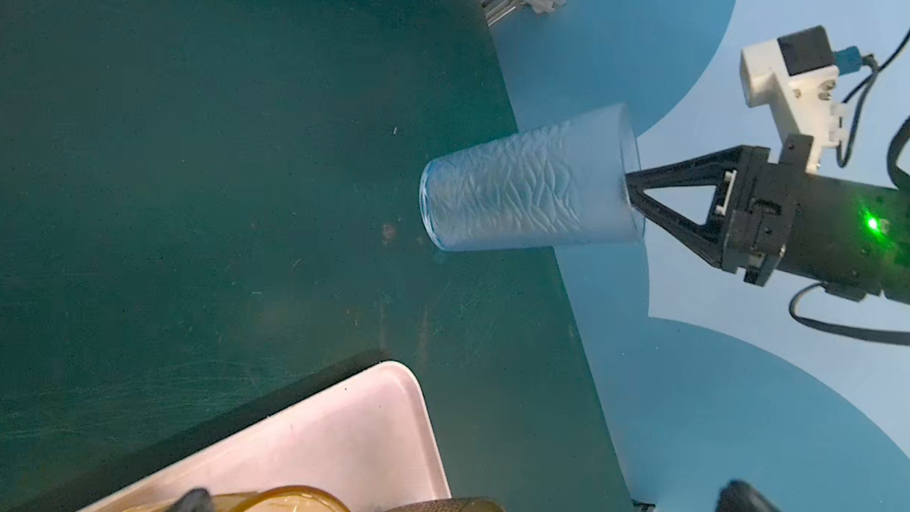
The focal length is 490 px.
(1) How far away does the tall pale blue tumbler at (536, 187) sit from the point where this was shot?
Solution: about 13.0 in
